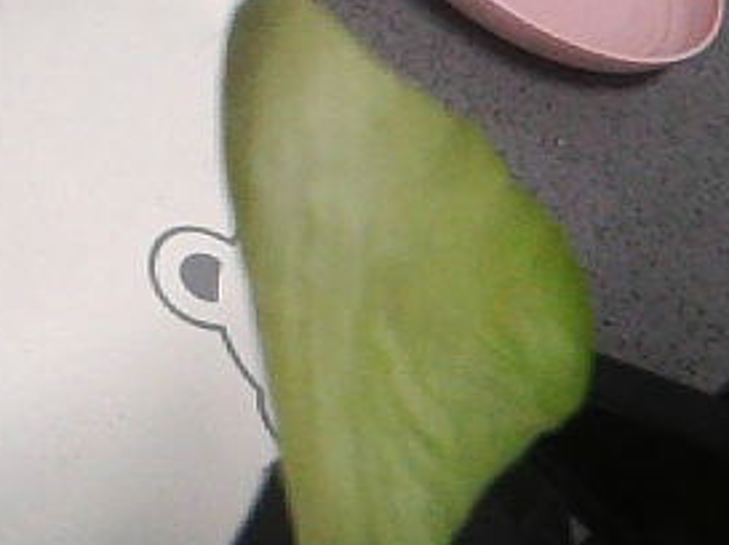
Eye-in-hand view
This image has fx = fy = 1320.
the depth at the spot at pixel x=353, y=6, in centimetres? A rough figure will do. 50cm.
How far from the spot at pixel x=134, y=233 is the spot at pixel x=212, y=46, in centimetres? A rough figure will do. 9cm.
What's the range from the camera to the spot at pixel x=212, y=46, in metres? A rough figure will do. 0.44m.
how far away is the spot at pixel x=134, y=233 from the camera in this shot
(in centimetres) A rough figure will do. 38cm.
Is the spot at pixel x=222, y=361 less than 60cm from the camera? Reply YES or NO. YES.
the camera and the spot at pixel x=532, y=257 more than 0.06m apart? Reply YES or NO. YES.
